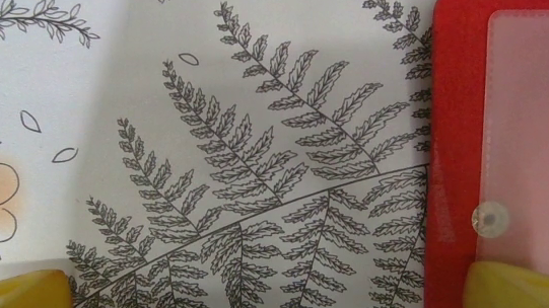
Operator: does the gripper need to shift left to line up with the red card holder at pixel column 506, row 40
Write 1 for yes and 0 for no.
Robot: 0
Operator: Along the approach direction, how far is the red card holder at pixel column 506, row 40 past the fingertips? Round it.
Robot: 1 inch
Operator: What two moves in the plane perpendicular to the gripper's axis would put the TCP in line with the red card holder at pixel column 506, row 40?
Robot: right: 5.6 cm and up: 5.3 cm
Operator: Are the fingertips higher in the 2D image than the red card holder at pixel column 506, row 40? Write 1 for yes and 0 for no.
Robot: 0
